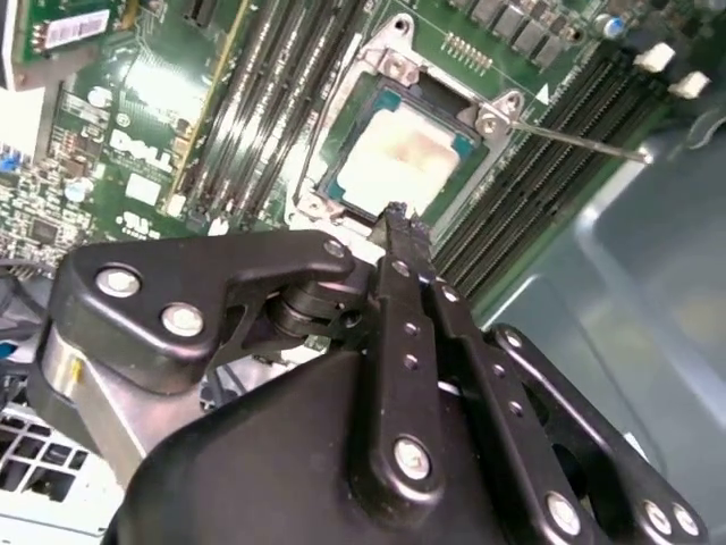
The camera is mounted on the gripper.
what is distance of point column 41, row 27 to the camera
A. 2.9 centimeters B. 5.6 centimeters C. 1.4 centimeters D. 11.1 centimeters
D
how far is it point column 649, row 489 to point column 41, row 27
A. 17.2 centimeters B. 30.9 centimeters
A
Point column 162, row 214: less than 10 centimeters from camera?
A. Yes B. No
B
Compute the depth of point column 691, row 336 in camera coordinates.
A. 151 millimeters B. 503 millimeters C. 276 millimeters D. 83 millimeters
A
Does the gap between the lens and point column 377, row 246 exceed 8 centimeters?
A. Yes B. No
A
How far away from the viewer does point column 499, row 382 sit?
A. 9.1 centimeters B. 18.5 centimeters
A
